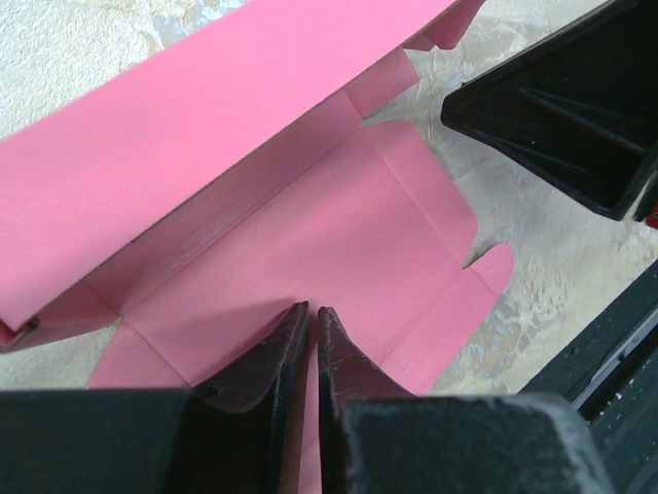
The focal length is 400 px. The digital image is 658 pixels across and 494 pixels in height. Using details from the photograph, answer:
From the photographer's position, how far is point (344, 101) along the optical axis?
0.170 m

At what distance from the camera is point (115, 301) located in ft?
0.421

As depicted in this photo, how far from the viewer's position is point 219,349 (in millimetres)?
140

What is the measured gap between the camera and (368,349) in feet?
0.534

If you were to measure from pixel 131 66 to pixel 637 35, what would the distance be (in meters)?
0.159

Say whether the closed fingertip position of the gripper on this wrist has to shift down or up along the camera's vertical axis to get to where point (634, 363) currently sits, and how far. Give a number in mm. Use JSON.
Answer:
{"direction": "down", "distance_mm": 43}

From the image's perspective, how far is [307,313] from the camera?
0.489ft

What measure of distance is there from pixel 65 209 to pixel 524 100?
0.144 metres

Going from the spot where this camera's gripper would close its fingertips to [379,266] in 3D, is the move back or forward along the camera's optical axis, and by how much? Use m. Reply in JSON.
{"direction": "forward", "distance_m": 0.020}

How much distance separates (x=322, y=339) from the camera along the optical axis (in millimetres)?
107

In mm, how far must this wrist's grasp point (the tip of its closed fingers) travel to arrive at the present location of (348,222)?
41

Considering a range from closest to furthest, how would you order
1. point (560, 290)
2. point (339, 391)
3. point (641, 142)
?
point (339, 391) < point (641, 142) < point (560, 290)

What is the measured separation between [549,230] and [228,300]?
0.563ft

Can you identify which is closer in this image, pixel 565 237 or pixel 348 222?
pixel 348 222

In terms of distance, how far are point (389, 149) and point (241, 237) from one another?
0.076 m

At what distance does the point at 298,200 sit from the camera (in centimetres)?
15.7

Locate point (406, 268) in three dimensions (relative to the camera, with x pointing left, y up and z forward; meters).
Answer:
(-0.031, -0.008, 0.174)

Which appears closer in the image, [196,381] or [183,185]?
[183,185]

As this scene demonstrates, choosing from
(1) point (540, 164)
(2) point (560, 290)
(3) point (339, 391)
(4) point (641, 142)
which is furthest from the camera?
(2) point (560, 290)

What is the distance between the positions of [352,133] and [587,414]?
0.195 m

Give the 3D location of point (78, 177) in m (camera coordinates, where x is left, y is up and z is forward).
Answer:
(0.051, 0.014, 0.079)

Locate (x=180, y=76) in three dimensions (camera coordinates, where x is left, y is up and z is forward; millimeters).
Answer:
(34, 38, 87)

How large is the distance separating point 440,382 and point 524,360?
0.053 metres

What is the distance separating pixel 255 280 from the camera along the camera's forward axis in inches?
5.79

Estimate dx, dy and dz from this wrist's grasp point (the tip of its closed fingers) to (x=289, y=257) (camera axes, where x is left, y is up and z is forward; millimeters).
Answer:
(9, 22, 5)

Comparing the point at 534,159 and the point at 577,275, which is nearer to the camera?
the point at 534,159

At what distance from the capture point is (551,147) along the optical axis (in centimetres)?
14.2
